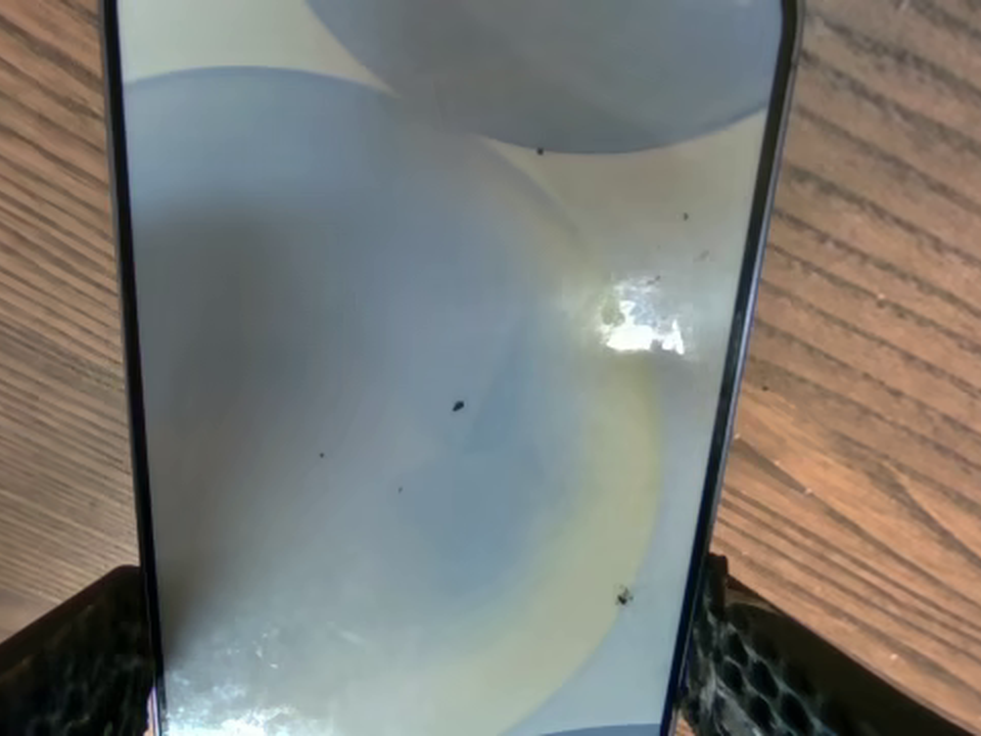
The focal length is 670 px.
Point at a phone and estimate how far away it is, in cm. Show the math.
Location: (442, 187)
Edge pixels: (127, 368), (740, 368)
Apparent size = 740 − 127 = 613 px
True size ≈ 7.7 cm
Depth = focal length × true size / apparent size = 670 × 7.7 / 613 = 8.4 cm
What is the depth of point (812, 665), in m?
0.067
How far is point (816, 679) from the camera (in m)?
0.065
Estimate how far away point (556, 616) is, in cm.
9.1
